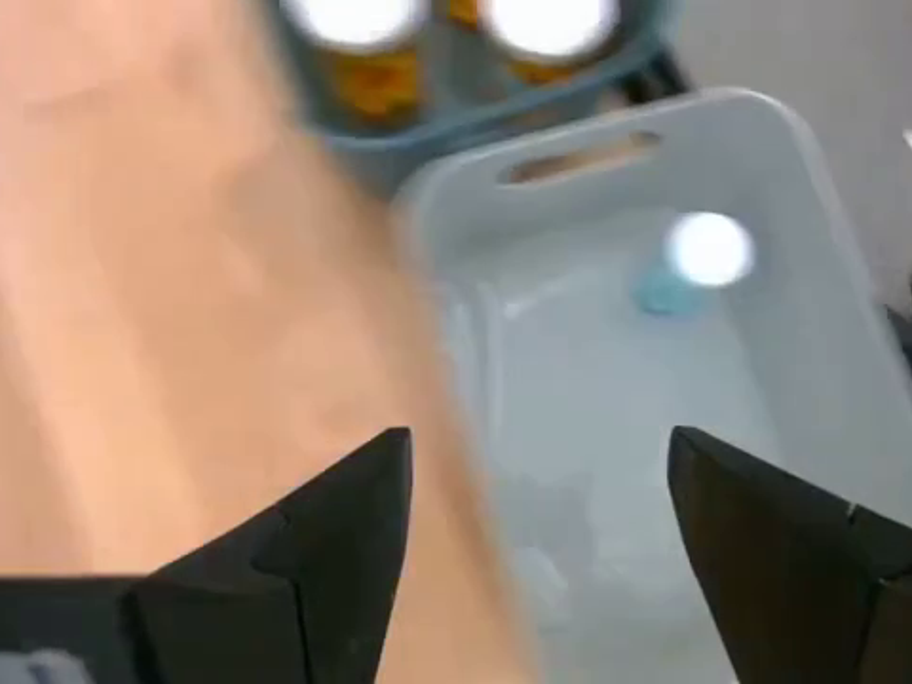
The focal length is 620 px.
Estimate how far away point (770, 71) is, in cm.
120.9
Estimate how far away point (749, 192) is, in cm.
23.6
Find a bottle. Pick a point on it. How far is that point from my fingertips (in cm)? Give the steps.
Where the fingertips would meet: pixel (538, 450), depth ≈ 10.9 cm
Bottle: pixel (550, 35), depth ≈ 22.2 cm
Ahead = object depth - fingertip depth = 22.2 - 10.9 = 11.3 cm
Right of the fingertips ≈ 1.5 cm
Down from the fingertips ≈ -13.1 cm
Straight-line distance = √(ahead² + right² + down²) = √(11.3² + 1.5² + (-13.1)²) = 17.4 cm
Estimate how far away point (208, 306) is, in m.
0.271
